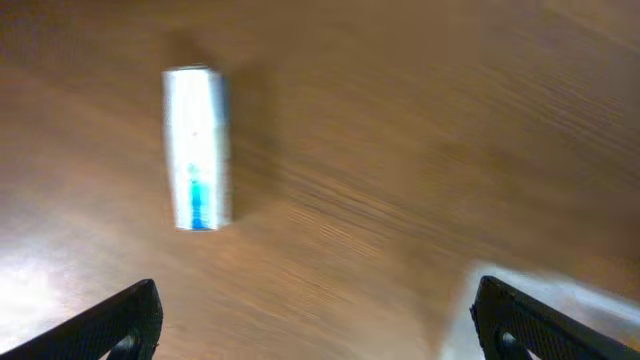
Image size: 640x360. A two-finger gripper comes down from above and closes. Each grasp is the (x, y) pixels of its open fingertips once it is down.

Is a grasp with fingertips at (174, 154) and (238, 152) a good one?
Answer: Yes

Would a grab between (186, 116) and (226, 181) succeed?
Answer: No

